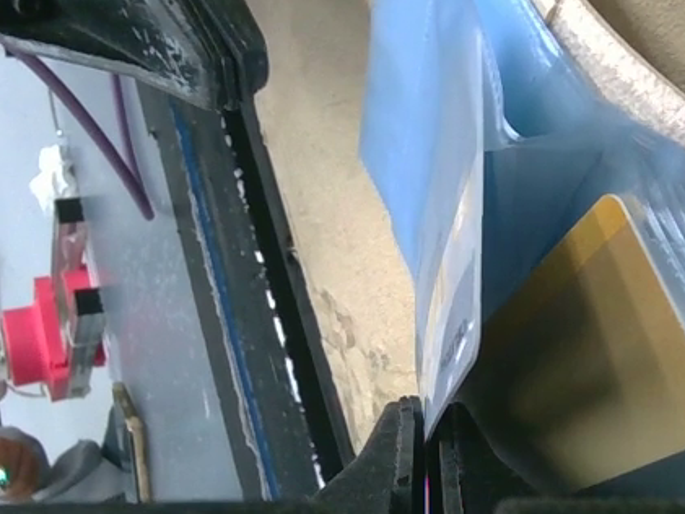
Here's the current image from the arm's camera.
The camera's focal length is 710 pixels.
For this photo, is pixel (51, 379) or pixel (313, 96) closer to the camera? Pixel (313, 96)
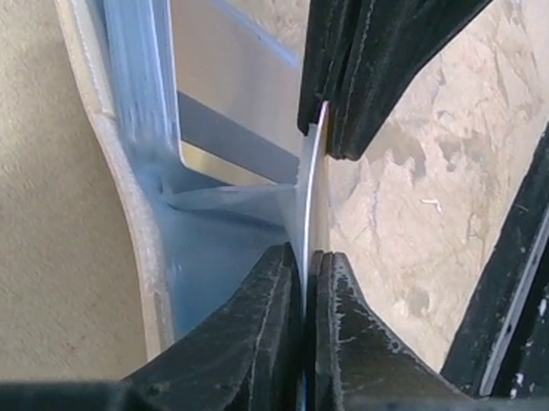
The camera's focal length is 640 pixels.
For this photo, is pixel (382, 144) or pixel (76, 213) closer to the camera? Pixel (76, 213)
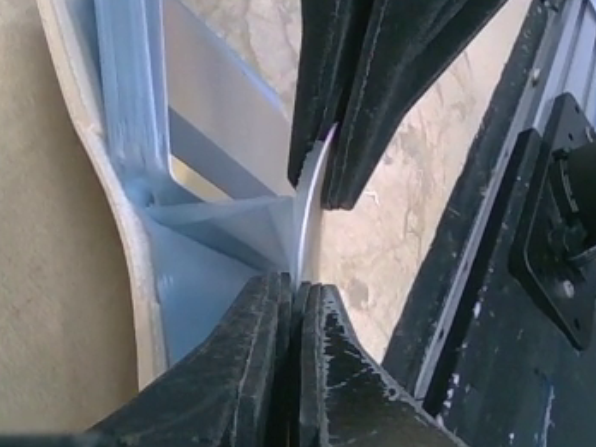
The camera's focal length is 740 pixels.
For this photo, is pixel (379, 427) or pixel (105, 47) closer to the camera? Pixel (379, 427)
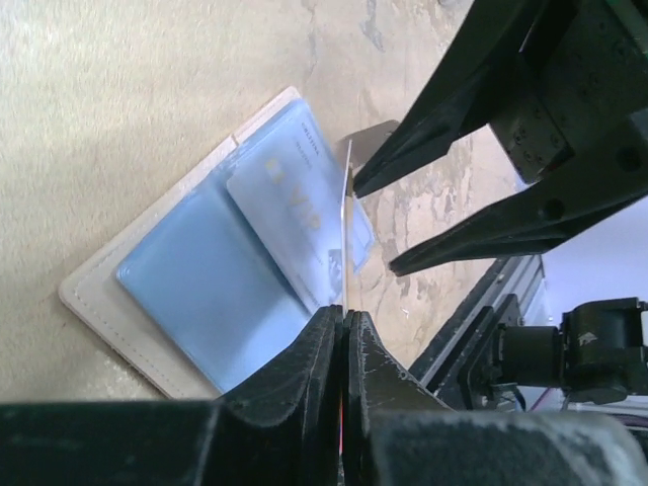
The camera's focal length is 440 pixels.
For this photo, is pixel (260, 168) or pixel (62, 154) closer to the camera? Pixel (62, 154)
